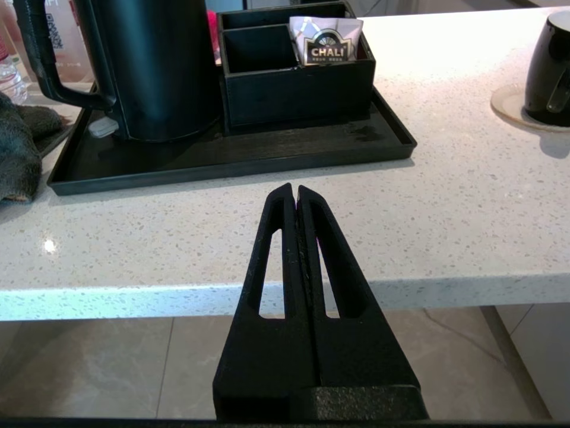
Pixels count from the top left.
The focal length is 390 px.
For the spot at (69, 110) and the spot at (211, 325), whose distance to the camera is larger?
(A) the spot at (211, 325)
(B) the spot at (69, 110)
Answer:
(A)
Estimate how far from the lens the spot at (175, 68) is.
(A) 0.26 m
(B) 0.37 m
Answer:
(B)
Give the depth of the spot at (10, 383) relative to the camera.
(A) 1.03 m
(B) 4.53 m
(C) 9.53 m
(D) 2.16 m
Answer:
(A)
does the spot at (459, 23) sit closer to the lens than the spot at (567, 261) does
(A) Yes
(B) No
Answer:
(B)
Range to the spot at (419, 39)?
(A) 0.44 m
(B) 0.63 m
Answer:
(B)
